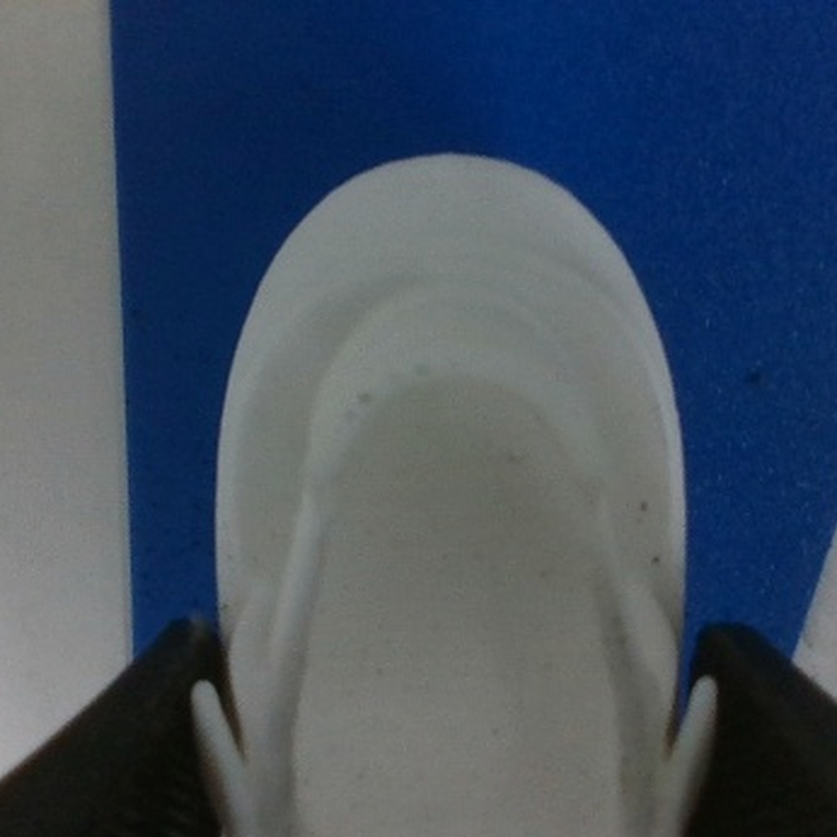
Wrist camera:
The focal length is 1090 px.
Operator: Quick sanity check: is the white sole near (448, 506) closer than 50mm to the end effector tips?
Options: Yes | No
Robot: Yes
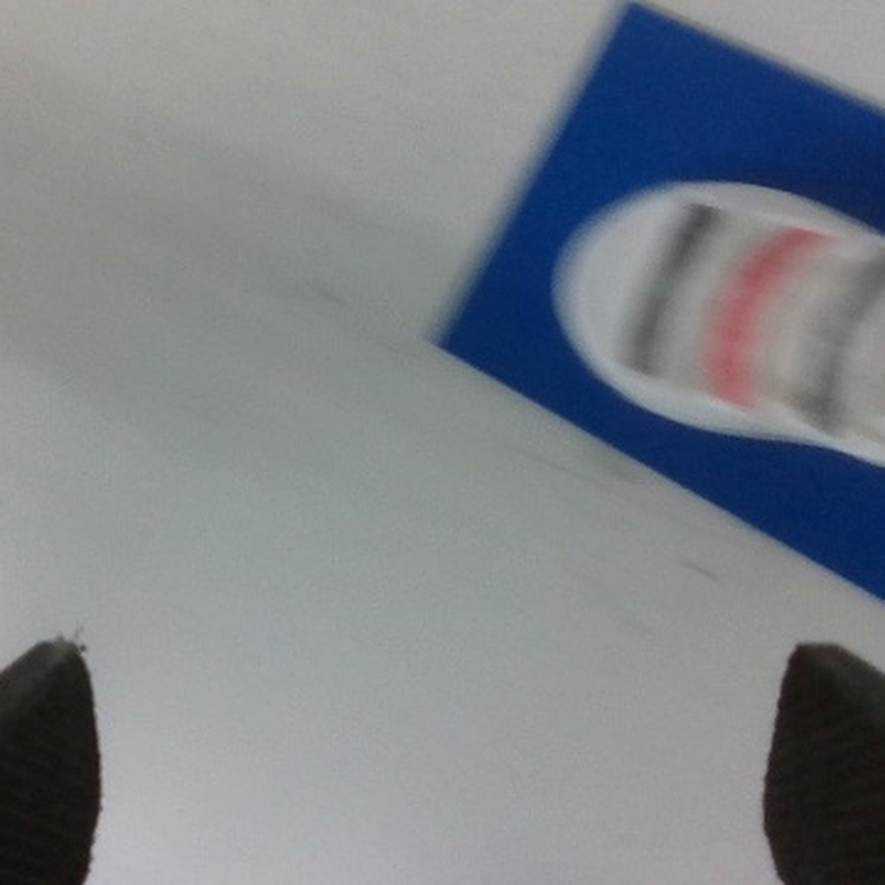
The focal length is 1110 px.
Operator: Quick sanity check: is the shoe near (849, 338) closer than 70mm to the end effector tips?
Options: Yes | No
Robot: No
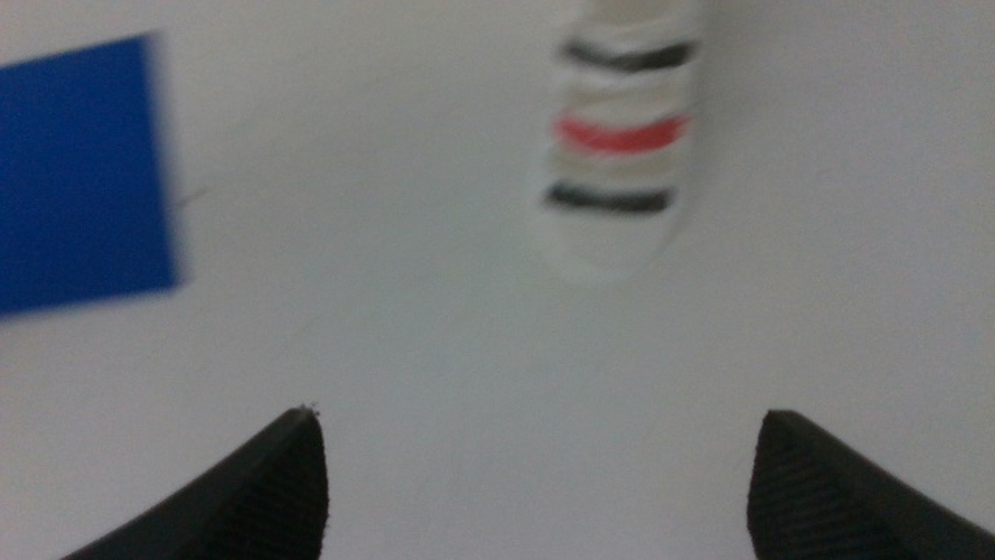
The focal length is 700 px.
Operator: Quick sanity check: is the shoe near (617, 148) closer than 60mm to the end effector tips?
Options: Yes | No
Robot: No
